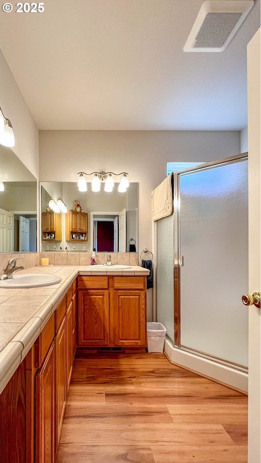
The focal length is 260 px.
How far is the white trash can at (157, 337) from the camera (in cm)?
270.1
